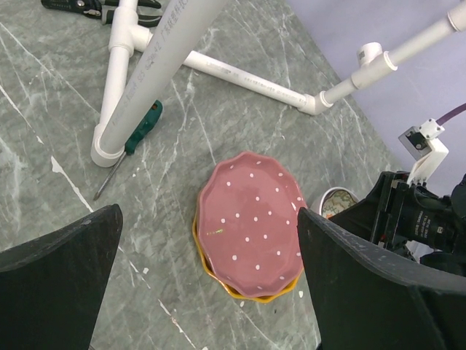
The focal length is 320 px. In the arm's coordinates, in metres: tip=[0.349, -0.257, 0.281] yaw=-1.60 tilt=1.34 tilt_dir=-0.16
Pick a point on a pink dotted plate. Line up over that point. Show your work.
Pink dotted plate: pixel (250, 198)
Spot straight below the gripper: (110, 272)
Offset right in the image ≈ 0.171 m
Offset up in the image ≈ 0.109 m
Image right, in the arm's axes = (cos(yaw), sin(yaw)) = (cos(-1.60), sin(-1.60)) = (-0.029, -1.000)
Image up, in the arm's axes = (-sin(yaw), cos(yaw)) = (1.000, -0.029)
Move = offset right · image right + offset up · image up = 0.171 · (-0.029, -1.000) + 0.109 · (1.000, -0.029) = (0.104, -0.174) m
Target = tip + move = (0.349, -0.257) + (0.104, -0.174) = (0.453, -0.431) m
Length of the move = √(0.104² + (-0.174)²) = 0.203 m
Lined up already (within 0.02 m)? 0.203 ≥ 0.02, so no
